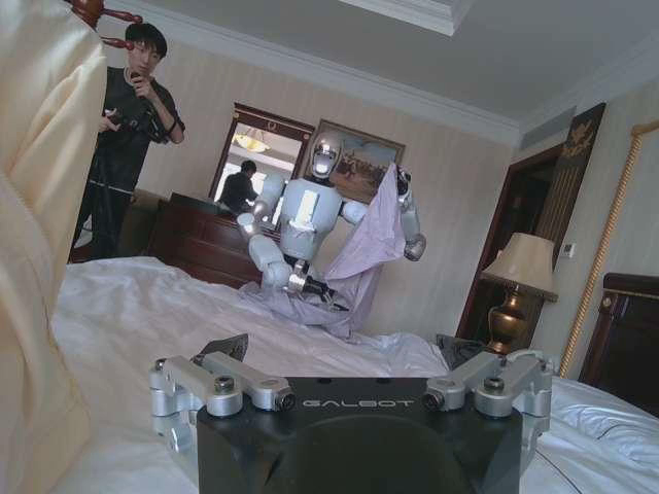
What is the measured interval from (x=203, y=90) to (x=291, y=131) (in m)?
0.902

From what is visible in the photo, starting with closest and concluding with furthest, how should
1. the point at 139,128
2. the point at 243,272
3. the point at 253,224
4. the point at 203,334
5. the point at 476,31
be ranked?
the point at 203,334 < the point at 253,224 < the point at 139,128 < the point at 476,31 < the point at 243,272

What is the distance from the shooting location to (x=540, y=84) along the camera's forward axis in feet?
9.674

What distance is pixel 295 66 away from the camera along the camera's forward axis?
3.657 m

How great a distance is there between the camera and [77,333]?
0.697 meters

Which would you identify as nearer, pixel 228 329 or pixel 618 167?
pixel 228 329

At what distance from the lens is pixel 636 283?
5.589 feet

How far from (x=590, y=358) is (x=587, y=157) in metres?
1.308

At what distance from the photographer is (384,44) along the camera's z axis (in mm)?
3060

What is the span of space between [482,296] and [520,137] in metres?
1.486

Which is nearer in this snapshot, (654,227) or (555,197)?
(654,227)

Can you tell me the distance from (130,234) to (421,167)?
2.513 meters

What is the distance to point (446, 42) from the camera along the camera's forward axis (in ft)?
9.149

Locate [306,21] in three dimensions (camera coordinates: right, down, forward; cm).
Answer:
(-13.9, -175.7, 306.4)

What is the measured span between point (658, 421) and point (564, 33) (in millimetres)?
2120

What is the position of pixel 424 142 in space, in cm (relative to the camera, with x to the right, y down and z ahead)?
(91.5, -98.2, 366.9)

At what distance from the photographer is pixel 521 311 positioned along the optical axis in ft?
7.702

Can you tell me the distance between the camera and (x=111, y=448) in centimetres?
46.1

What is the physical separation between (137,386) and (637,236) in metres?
2.198

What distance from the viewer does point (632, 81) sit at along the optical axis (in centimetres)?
228.6

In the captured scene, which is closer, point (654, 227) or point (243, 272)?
point (654, 227)

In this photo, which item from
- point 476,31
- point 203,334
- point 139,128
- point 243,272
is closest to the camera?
point 203,334

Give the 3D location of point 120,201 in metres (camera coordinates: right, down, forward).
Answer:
(-1.113, -0.267, 2.191)
